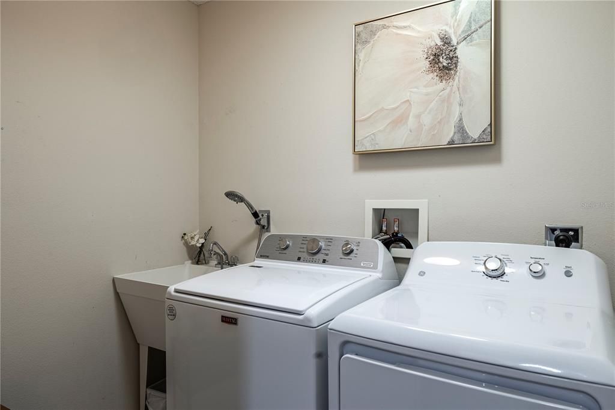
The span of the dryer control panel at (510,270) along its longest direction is 0.69 m.
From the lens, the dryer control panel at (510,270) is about 1.68 m away.
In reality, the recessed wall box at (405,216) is 0.25 m wide.
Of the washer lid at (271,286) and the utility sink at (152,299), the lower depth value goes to the washer lid.
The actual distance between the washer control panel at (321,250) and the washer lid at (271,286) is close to 0.40 m.
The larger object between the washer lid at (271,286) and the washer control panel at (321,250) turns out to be the washer lid.
